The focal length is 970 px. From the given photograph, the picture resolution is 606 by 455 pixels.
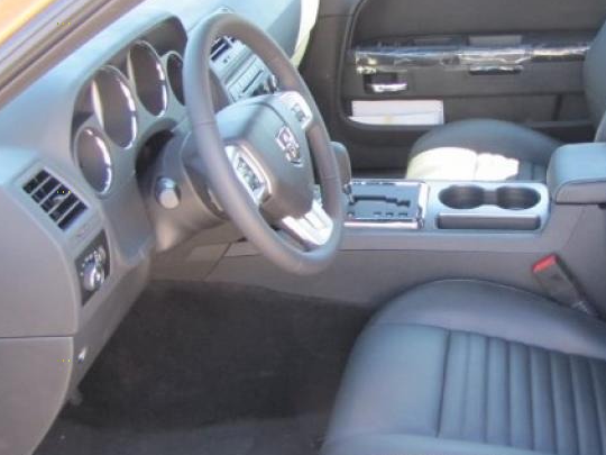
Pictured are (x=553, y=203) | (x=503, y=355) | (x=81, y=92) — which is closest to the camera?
(x=81, y=92)

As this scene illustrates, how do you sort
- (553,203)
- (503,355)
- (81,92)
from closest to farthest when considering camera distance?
(81,92) < (503,355) < (553,203)

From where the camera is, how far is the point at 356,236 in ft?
6.96

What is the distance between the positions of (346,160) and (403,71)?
1.25 meters

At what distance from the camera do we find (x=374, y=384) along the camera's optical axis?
1.67 m

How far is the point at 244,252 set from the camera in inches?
86.1

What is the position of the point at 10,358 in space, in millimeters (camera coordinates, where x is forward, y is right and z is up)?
(1337, -386, -175)

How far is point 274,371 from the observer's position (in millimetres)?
2275

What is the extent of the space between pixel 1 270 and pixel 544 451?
2.77ft

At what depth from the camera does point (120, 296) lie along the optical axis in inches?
63.3

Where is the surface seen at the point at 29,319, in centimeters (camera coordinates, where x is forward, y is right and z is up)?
(133, -36, -12)

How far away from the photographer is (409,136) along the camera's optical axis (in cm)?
329

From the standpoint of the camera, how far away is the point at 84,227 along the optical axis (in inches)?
54.8

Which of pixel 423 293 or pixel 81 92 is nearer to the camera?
pixel 81 92

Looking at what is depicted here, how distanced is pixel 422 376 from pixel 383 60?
1793 millimetres

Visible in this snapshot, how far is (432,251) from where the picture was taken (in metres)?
2.11

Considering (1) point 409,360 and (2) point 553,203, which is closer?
(1) point 409,360

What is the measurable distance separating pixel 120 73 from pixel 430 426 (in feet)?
2.50

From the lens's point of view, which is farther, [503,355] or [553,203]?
[553,203]

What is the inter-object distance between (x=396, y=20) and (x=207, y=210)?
6.13 ft

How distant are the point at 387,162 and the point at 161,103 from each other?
5.52ft

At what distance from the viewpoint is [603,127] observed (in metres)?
2.37

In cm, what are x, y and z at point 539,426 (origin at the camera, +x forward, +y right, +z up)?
(156, 39, -33)
